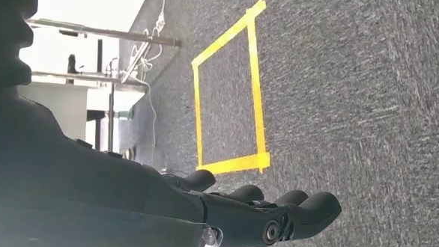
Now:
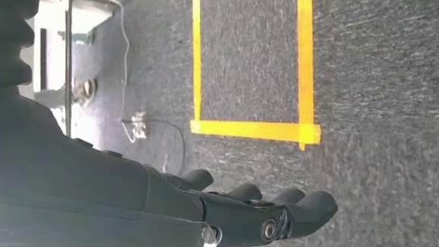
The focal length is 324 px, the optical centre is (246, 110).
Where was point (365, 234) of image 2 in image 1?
out of view
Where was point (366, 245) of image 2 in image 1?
out of view
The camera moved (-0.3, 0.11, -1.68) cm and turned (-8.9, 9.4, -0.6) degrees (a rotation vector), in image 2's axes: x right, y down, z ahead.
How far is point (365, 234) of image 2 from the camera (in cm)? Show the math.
Match in image 1: out of view, so can't triangulate
Estimated depth ≈ 45.1 cm
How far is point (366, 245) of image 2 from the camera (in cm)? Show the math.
Match in image 1: out of view, so can't triangulate
Estimated depth ≈ 45.0 cm
